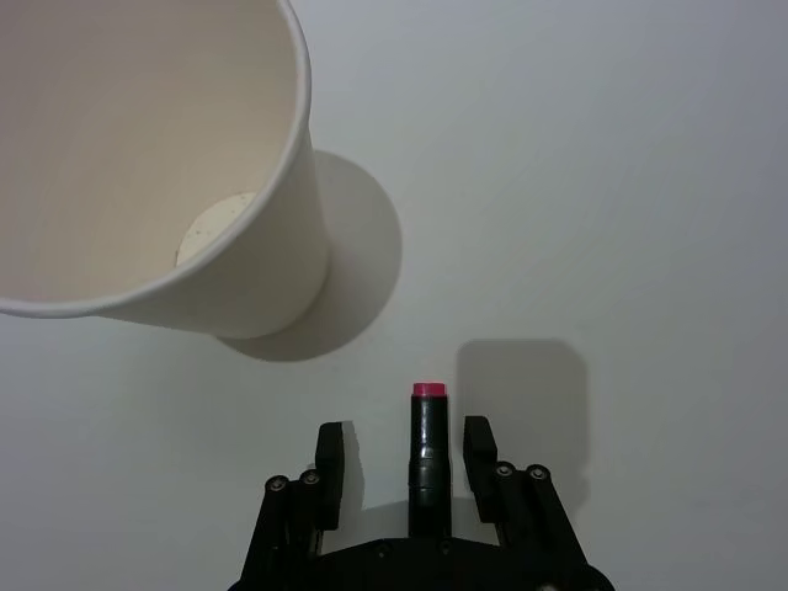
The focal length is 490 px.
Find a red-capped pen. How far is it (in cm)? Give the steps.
Location: (425, 458)
Endpoints: (410, 459), (450, 459)
Apparent size = 450 - 410 = 40 px
Physical size: about 1.5 cm
Distance = focal length * physical size / apparent size = 490 * 1.5 / 40 = 18.4 cm
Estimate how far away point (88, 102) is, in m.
0.14
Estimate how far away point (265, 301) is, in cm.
14.1
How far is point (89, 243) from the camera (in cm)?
14.1
